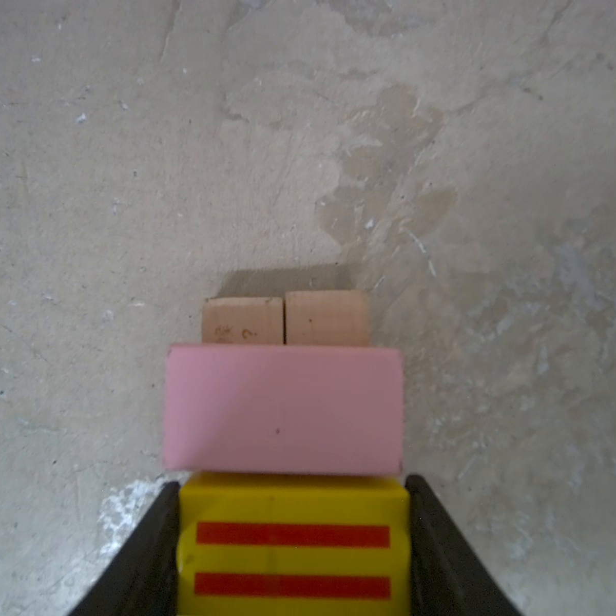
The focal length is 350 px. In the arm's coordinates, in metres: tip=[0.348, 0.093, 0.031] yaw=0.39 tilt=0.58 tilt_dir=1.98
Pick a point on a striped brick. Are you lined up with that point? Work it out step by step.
Striped brick: at (293, 549)
Where the gripper would land: (280, 504)
Gap right in the image ≈ 0.003 m
Gap up in the image ≈ -0.001 m
Image right, in the arm's axes = (cos(yaw), sin(yaw)) = (cos(0.39), sin(0.39)) = (0.925, 0.380)
Image up, in the arm's axes = (-sin(yaw), cos(yaw)) = (-0.380, 0.925)
Move = gap right × image right + gap up × image up = 0.003 × (0.925, 0.380) + (-0.001) × (-0.380, 0.925) = (0.003, 0.000) m
Goal = tip + move = (0.348, 0.093) + (0.003, 0.000) = (0.351, 0.093) m
Distance to move = √(0.003² + 0.000²) = 0.003 m
Lined up (within 0.02 m)? 0.003 < 0.02, so yes
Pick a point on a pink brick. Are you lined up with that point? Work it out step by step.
Pink brick: at (283, 408)
Where the gripper would land: (280, 504)
Gap right in the image ≈ 0.001 m
Gap up in the image ≈ 0.026 m
Image right, in the arm's axes = (cos(yaw), sin(yaw)) = (cos(0.39), sin(0.39)) = (0.925, 0.380)
Image up, in the arm's axes = (-sin(yaw), cos(yaw)) = (-0.380, 0.925)
Move = gap right × image right + gap up × image up = 0.001 × (0.925, 0.380) + 0.026 × (-0.380, 0.925) = (-0.009, 0.024) m
Goal = tip + move = (0.348, 0.093) + (-0.009, 0.024) = (0.339, 0.117) m
Distance to move = √((-0.009)² + 0.024²) = 0.026 m
Lined up (within 0.02 m)? 0.026 ≥ 0.02, so no
